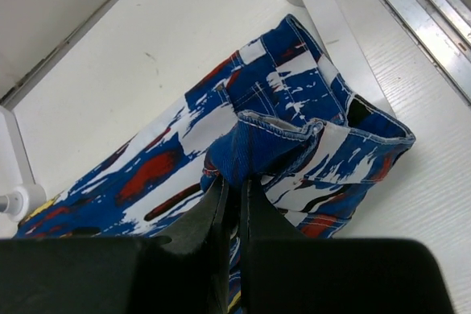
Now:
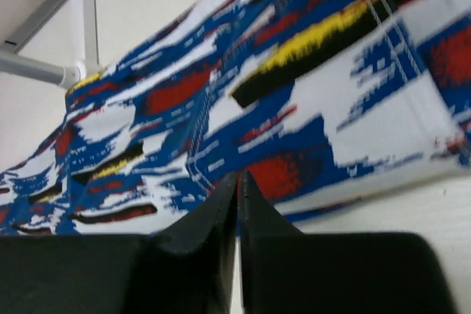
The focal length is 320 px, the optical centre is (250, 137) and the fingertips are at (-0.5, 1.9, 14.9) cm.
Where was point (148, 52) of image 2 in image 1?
[95, 179]
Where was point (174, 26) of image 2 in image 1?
[115, 158]
